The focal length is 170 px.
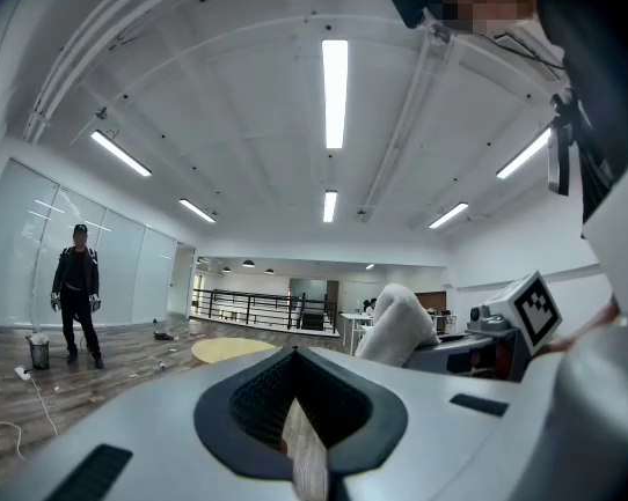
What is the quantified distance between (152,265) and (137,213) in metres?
1.329

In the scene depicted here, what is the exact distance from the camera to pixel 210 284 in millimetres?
5406

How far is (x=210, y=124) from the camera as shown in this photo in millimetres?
2293

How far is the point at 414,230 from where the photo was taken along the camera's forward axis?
519.2 centimetres

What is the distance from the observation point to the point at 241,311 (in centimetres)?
477.0

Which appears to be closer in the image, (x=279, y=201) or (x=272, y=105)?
(x=272, y=105)

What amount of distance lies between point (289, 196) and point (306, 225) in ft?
3.583

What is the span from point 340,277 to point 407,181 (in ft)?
11.074

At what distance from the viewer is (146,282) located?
304.1 centimetres

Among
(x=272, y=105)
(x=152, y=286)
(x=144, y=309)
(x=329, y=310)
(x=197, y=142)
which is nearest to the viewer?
(x=272, y=105)

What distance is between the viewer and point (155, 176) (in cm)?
297.3

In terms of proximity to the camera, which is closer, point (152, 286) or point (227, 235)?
point (152, 286)

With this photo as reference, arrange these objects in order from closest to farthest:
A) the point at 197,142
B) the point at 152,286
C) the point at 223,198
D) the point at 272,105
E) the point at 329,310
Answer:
1. the point at 272,105
2. the point at 197,142
3. the point at 152,286
4. the point at 223,198
5. the point at 329,310

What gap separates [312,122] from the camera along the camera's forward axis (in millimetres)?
2450

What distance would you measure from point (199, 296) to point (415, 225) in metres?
7.141

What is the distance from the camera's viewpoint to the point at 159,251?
136.42 inches

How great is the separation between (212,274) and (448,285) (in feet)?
25.705

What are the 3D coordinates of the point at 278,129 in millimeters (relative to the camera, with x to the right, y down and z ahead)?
(-531, -2019, 2568)

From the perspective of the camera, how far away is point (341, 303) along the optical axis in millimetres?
5400

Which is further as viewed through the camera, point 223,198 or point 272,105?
point 223,198

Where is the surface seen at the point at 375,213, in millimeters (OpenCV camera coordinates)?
(1747, -1052, 4859)

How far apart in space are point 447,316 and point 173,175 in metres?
7.361

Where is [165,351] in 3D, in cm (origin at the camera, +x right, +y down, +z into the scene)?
(-222.0, 150.2, 182.3)
